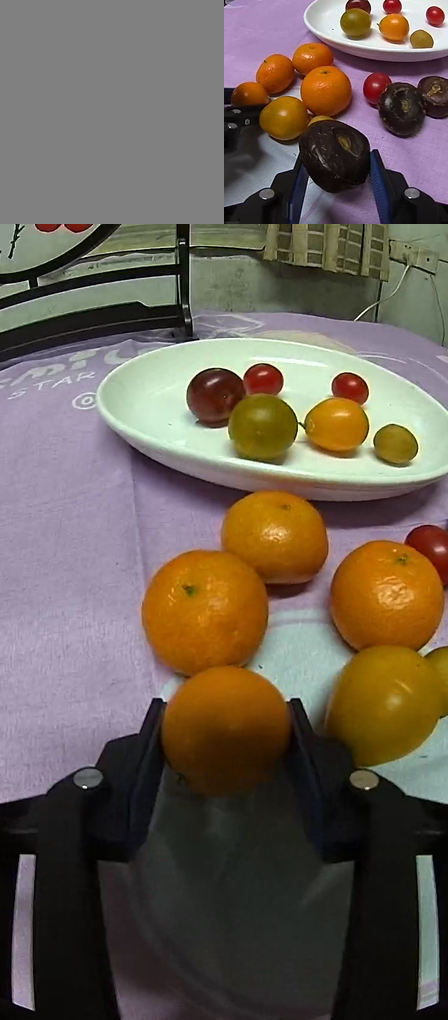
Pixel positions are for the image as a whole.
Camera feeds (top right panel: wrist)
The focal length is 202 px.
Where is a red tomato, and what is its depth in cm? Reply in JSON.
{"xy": [376, 88], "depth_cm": 17.2}
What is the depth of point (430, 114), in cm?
16.5
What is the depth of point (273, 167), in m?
0.15
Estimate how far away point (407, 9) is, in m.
0.31
